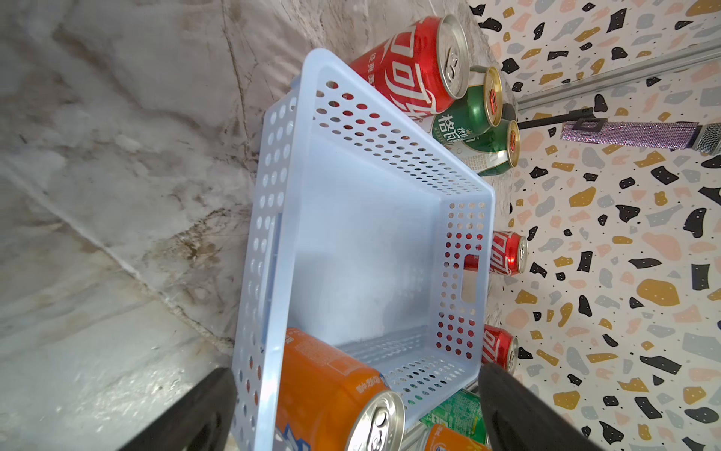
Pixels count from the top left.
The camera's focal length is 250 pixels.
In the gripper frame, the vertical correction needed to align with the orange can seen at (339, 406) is 55 millimetres down.
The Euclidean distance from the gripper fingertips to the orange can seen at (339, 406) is 60 millimetres.
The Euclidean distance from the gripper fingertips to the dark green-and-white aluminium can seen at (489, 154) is 300 millimetres.
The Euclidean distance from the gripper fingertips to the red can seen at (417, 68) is 190 millimetres.
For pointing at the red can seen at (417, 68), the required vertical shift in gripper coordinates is up.
